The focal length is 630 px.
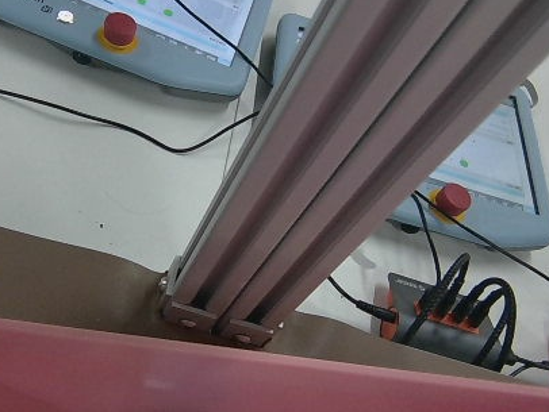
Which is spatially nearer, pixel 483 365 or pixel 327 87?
pixel 327 87

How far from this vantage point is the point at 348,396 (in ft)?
0.952

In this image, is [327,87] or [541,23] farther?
[327,87]

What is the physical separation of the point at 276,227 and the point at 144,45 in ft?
1.196

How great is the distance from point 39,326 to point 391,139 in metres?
0.146

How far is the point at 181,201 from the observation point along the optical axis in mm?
537

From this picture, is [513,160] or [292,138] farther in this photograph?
[513,160]

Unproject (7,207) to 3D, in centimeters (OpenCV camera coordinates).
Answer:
(-20.7, 0.1, 47.3)

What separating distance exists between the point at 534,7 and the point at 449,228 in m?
0.422

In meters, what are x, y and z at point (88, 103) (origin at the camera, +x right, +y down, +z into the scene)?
(-0.168, -0.093, 0.556)

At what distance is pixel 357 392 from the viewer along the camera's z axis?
0.286 meters

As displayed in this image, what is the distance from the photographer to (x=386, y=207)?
0.251m

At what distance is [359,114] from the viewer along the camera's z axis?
0.211 meters

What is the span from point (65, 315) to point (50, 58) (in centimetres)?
31.9

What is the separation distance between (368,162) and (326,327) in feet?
0.603

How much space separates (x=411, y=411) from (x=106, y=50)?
1.321 feet

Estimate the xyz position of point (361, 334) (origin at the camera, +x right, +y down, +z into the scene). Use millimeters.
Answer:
(54, 80, 400)

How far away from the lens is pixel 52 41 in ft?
1.895

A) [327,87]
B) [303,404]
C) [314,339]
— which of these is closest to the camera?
[327,87]

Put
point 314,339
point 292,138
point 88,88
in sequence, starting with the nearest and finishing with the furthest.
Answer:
point 292,138
point 314,339
point 88,88

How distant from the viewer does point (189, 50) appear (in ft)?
1.945

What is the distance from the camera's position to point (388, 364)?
1.311 feet

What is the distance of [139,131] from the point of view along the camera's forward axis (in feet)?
1.836
